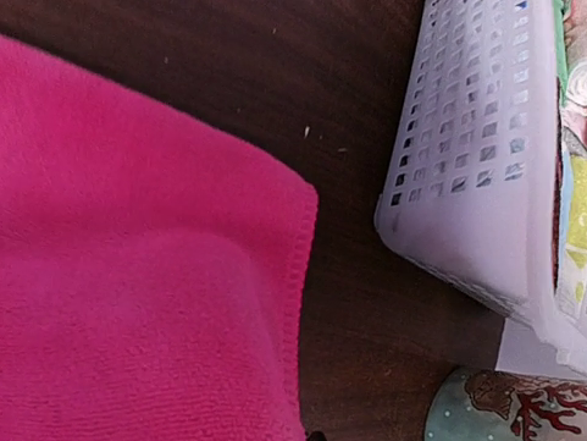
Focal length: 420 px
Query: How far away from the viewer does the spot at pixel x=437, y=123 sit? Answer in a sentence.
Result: The estimated depth of the spot at pixel x=437, y=123 from the camera is 18.1 cm.
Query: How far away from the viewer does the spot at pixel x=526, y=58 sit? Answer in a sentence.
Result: The estimated depth of the spot at pixel x=526, y=58 from the camera is 13.7 cm.
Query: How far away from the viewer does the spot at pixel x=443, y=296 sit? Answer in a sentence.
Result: The estimated depth of the spot at pixel x=443, y=296 from the camera is 25.6 cm.
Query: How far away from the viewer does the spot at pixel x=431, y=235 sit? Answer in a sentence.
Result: The estimated depth of the spot at pixel x=431, y=235 from the camera is 16.4 cm.
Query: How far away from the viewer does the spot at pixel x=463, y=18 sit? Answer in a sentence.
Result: The estimated depth of the spot at pixel x=463, y=18 from the camera is 18.8 cm.
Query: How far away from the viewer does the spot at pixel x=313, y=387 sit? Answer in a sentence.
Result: The estimated depth of the spot at pixel x=313, y=387 from the camera is 18.8 cm.
